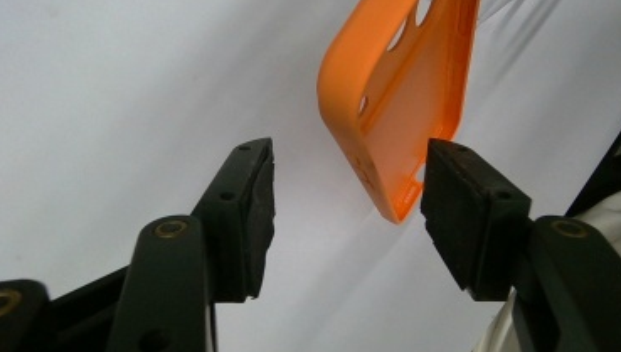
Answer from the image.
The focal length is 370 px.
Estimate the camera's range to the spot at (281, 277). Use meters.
Roughly 0.241 m.
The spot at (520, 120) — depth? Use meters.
Roughly 0.259 m.
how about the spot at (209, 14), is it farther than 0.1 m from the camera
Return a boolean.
true
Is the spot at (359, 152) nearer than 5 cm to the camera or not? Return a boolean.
false
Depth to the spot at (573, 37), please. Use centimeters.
Estimated at 26.4 cm.
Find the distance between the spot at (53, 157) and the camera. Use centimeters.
Maybe 23.1 cm.
